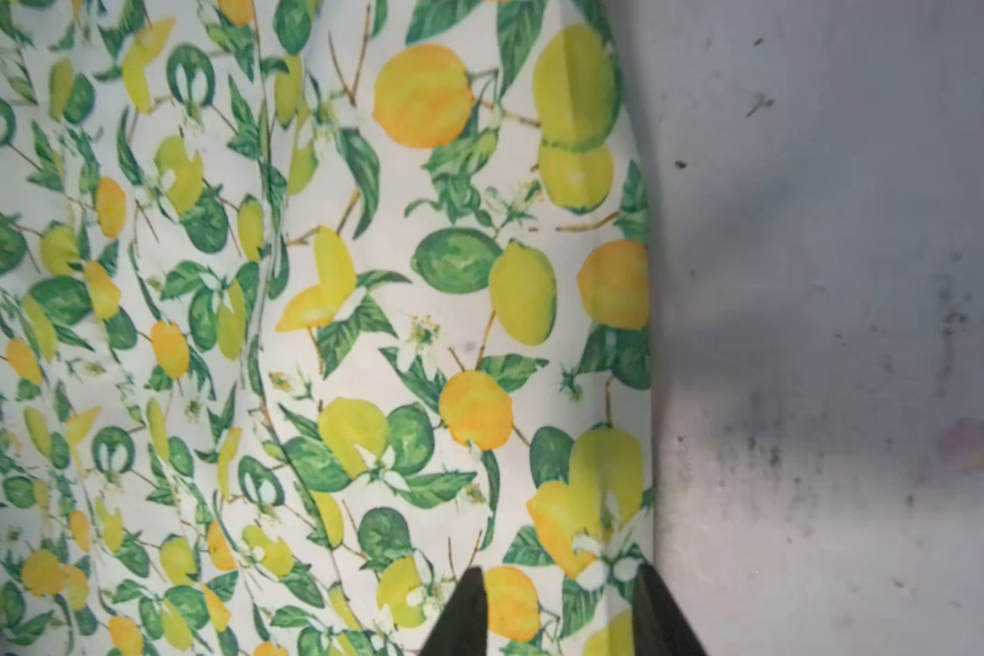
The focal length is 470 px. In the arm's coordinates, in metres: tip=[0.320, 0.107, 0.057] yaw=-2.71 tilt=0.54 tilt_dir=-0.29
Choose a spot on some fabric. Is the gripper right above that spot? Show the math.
Fabric: at (263, 207)
Spot straight below the gripper: (594, 519)
Offset right in the image ≈ -0.116 m
Offset up in the image ≈ 0.080 m
Image right, in the arm's axes = (cos(yaw), sin(yaw)) = (cos(-2.71), sin(-2.71)) = (-0.908, -0.418)
Image up, in the arm's axes = (-sin(yaw), cos(yaw)) = (0.418, -0.908)
Move = offset right × image right + offset up × image up = -0.116 × (-0.908, -0.418) + 0.080 × (0.418, -0.908) = (0.139, -0.024) m
New position = tip + move = (0.320, 0.107) + (0.139, -0.024) = (0.459, 0.083) m
Distance to move = √(0.139² + (-0.024)²) = 0.141 m
Lined up (within 0.02 m)? 0.141 ≥ 0.02, so no
